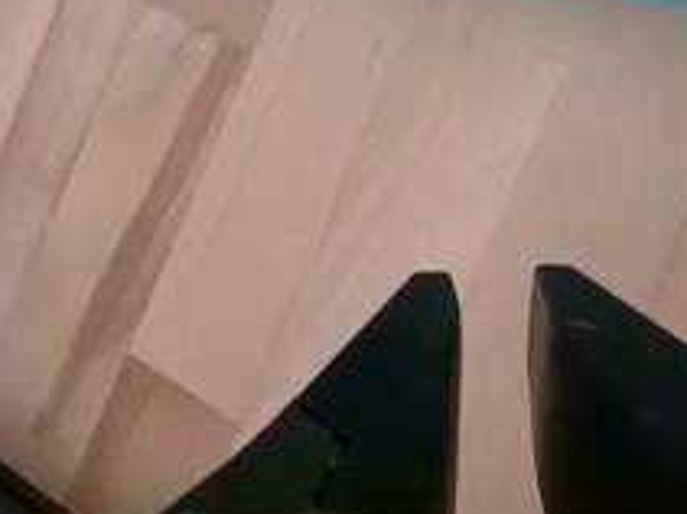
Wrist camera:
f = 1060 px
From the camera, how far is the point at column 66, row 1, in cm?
Estimated at 36.3 cm.
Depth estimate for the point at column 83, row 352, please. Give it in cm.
That's 36.5 cm.
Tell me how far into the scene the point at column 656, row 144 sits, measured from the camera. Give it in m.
Roughly 0.283 m from the viewpoint.
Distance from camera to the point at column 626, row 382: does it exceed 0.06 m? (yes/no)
Yes.
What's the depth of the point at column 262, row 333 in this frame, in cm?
Around 33.6 cm.
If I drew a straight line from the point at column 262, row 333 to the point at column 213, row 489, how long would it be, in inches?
It's about 10.7 in.
